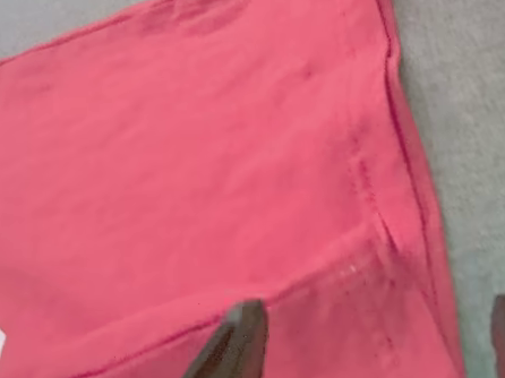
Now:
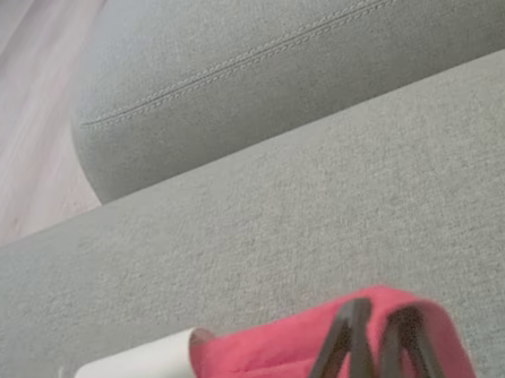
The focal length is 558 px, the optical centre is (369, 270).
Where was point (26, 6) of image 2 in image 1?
out of view
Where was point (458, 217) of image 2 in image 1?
out of view
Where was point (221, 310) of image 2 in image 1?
out of view
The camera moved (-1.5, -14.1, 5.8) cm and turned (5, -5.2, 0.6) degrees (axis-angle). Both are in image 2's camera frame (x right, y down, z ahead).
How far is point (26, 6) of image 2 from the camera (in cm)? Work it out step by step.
Same point in image 1: out of view, so can't triangulate
Estimated depth ≈ 208.2 cm
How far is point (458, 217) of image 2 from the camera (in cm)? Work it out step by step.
Same point in image 1: out of view, so can't triangulate
Estimated depth ≈ 21.5 cm
